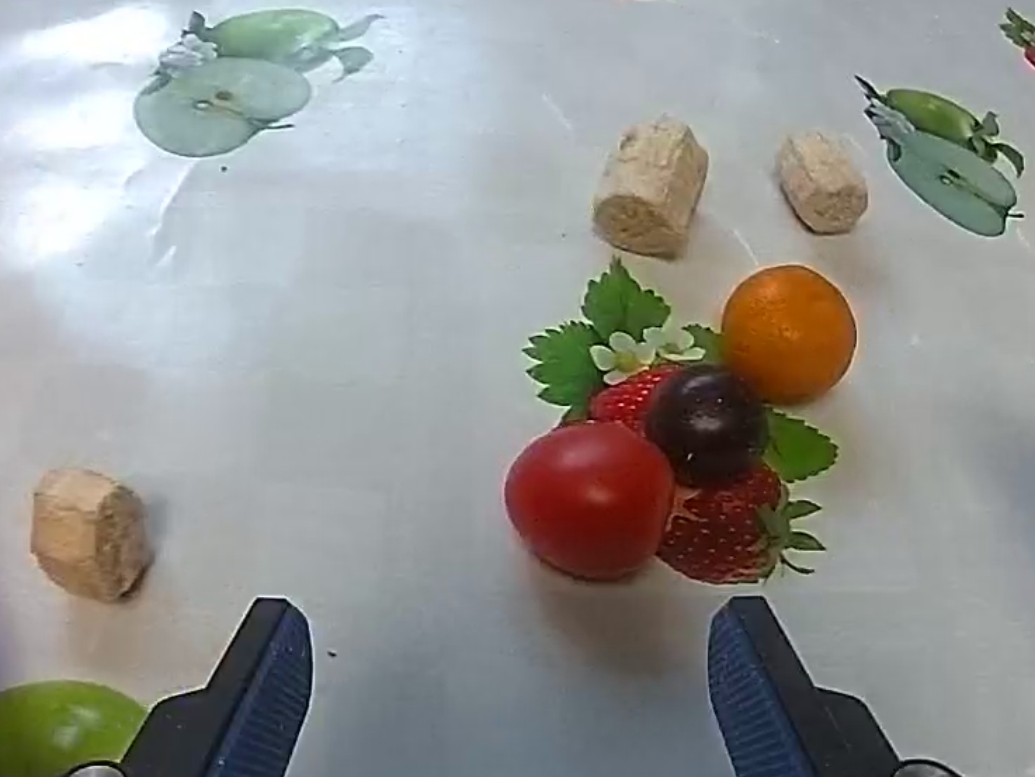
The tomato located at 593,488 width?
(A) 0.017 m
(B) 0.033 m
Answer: B
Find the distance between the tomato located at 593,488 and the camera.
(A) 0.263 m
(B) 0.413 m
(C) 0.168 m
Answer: C
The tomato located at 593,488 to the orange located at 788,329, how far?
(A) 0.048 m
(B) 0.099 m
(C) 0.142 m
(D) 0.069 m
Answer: D
